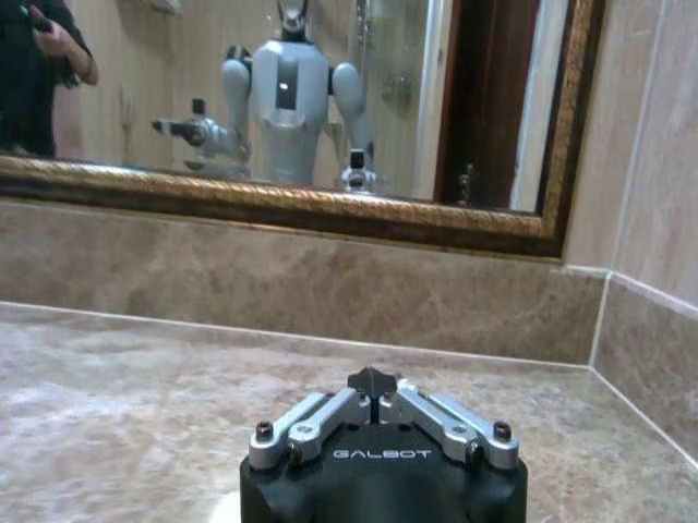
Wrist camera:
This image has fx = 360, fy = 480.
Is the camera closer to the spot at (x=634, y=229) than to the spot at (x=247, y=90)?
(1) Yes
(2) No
1
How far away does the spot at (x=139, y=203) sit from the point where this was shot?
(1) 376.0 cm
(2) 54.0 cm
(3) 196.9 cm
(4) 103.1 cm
2
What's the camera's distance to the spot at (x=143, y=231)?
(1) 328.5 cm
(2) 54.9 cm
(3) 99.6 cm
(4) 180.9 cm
2
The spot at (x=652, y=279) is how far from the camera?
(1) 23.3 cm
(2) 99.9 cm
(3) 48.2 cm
3
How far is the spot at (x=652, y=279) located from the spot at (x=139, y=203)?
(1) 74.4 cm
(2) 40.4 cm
1
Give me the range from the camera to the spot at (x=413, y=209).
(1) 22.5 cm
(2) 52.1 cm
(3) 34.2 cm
2
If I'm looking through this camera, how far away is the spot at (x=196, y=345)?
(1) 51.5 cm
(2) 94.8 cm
1
